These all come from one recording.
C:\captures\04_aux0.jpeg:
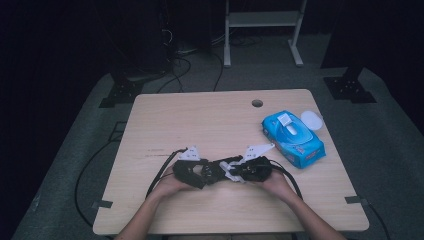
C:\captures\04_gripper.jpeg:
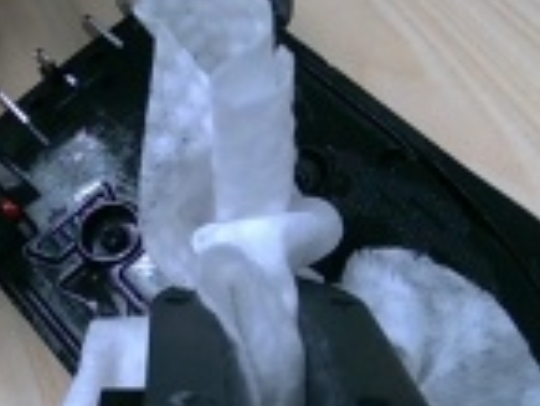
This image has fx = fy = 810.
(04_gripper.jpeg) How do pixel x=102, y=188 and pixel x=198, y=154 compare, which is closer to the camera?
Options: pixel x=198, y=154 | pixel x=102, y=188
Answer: pixel x=198, y=154
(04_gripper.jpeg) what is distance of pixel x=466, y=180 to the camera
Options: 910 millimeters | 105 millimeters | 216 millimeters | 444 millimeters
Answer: 105 millimeters
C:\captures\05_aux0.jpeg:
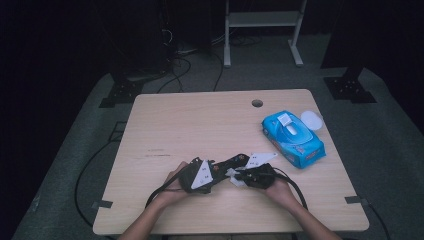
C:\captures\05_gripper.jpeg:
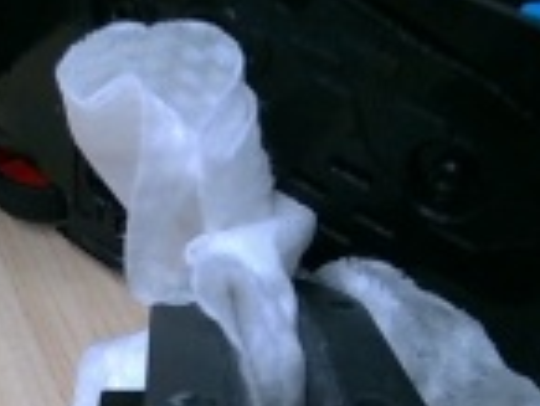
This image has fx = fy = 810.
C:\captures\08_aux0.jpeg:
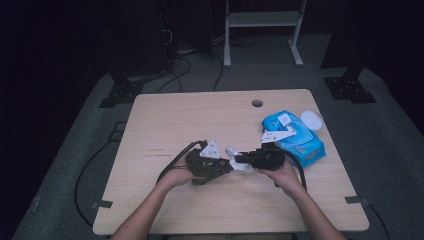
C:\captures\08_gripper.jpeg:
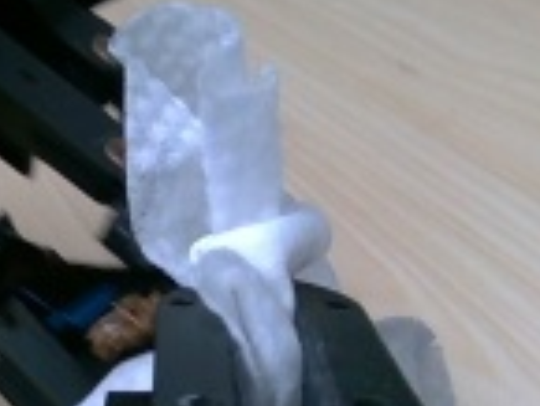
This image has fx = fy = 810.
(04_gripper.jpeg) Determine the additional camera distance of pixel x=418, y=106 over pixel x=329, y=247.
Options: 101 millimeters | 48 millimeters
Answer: 101 millimeters
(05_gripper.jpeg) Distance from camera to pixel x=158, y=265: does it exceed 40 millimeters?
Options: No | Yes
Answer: Yes
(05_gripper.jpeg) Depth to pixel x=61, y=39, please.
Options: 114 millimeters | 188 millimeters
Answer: 114 millimeters
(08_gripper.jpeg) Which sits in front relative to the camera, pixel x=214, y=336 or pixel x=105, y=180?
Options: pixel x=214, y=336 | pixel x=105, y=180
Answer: pixel x=214, y=336
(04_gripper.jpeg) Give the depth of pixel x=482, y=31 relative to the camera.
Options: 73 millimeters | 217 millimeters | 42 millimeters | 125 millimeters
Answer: 217 millimeters
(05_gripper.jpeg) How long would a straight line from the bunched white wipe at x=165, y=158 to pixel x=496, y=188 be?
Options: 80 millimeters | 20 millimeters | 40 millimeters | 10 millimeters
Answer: 40 millimeters
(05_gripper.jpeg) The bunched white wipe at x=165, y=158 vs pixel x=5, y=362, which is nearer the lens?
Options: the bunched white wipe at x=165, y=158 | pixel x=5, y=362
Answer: the bunched white wipe at x=165, y=158
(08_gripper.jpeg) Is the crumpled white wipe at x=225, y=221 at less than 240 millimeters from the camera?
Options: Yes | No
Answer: Yes
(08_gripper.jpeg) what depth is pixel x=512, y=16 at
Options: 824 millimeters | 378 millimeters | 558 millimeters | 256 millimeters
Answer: 378 millimeters
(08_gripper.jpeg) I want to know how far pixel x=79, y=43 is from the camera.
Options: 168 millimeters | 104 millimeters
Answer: 168 millimeters
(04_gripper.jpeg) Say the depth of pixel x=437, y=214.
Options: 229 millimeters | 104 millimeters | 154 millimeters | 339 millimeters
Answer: 104 millimeters
